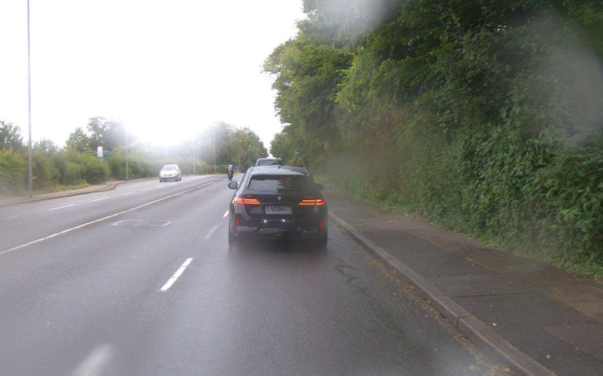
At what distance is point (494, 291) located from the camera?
772cm

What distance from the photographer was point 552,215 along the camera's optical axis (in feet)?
32.3

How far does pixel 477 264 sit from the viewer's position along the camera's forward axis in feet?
32.3

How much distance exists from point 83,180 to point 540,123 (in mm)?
45231

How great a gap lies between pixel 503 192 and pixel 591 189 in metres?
2.17

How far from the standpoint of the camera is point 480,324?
642 centimetres

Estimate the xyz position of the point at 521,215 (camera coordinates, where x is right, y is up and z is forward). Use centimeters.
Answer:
(346, -41, 1070)

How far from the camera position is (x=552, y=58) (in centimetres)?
1058

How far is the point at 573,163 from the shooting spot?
9.18m

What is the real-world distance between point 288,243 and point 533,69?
17.5ft

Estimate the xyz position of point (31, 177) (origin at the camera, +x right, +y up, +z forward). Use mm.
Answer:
(-13581, 513, 33306)

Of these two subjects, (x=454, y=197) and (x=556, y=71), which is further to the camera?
(x=454, y=197)

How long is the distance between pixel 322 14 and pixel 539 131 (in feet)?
28.0

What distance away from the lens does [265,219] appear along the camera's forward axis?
11.6 m

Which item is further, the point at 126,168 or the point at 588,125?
the point at 126,168

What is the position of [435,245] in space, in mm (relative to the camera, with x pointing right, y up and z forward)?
(2404, -984, 12178)

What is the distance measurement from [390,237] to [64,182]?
35830mm

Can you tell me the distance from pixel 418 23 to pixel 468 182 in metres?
3.09

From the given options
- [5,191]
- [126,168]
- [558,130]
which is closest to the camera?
[558,130]

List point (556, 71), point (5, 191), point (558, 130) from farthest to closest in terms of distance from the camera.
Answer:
1. point (5, 191)
2. point (556, 71)
3. point (558, 130)

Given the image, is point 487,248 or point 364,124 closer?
point 487,248

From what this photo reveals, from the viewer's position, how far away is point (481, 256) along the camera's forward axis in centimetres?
1059

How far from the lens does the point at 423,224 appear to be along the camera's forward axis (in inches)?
635
